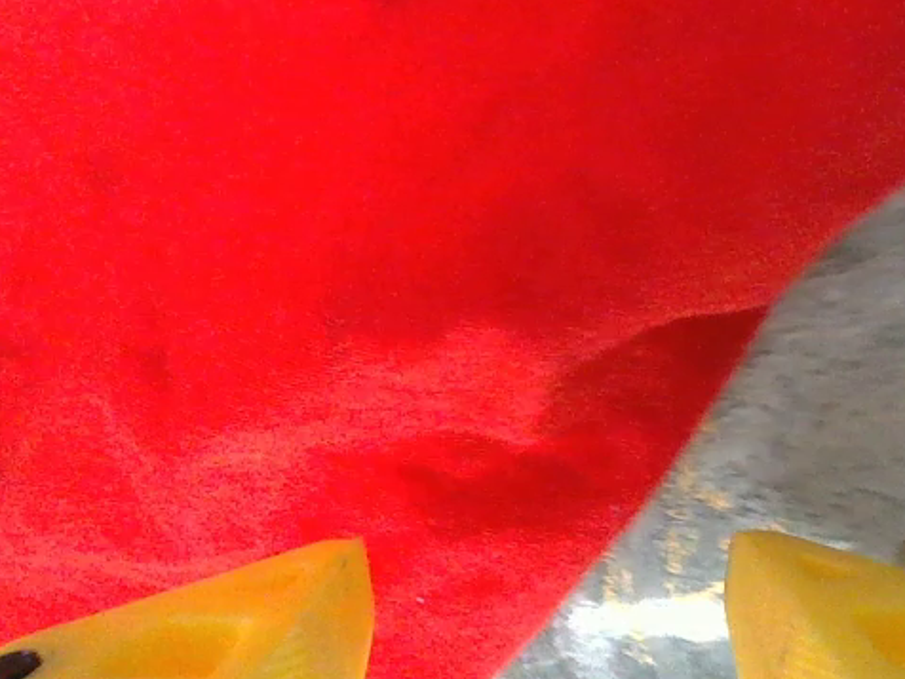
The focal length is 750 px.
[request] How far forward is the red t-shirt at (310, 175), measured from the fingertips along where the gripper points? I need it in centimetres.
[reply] 4
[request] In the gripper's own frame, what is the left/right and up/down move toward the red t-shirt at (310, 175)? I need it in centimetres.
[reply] left: 4, up: 4
